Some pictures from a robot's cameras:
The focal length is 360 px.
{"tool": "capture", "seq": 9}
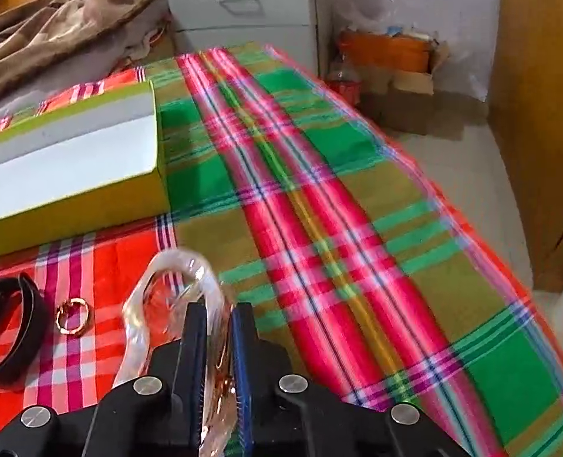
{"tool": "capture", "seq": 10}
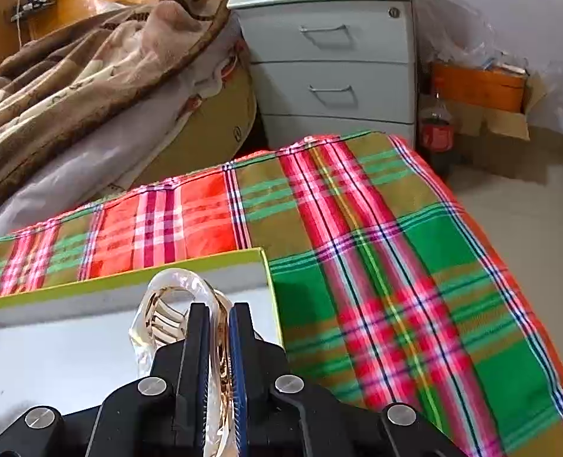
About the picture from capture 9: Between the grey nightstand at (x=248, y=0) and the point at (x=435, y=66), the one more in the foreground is the grey nightstand at (x=248, y=0).
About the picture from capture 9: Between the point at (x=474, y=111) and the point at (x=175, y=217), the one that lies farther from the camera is the point at (x=474, y=111).
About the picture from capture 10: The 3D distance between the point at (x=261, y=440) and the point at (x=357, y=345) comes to 5.7 in.
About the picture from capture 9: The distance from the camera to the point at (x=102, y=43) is 25.8 in.
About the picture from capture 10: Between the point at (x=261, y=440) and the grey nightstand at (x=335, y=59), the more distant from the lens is the grey nightstand at (x=335, y=59).
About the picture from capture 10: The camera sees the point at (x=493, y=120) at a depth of 33.4 in.
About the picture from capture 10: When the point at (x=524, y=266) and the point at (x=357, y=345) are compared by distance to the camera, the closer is the point at (x=357, y=345).
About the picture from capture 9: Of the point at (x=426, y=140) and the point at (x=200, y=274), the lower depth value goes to the point at (x=200, y=274).
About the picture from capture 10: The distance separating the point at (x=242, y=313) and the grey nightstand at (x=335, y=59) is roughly 28.8 in.
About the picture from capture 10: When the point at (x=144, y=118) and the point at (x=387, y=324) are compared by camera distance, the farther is the point at (x=144, y=118).
